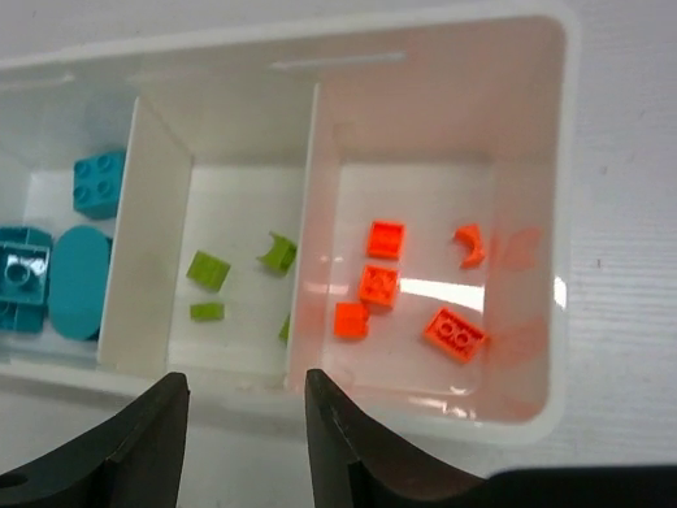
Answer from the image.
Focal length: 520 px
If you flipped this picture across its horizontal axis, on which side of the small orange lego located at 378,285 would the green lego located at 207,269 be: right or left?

Left

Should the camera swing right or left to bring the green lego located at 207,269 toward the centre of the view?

Left

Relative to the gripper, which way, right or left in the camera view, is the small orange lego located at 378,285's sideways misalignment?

Right

